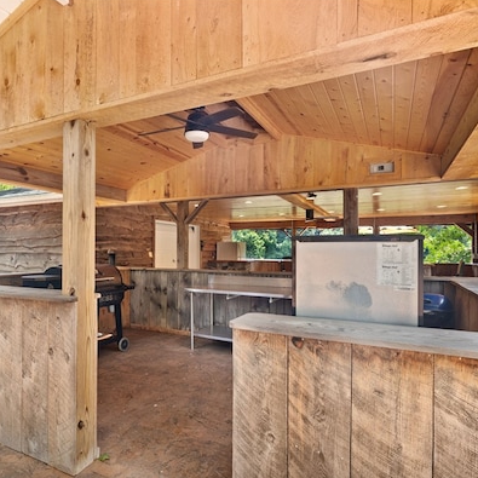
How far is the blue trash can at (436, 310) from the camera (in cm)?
333.2
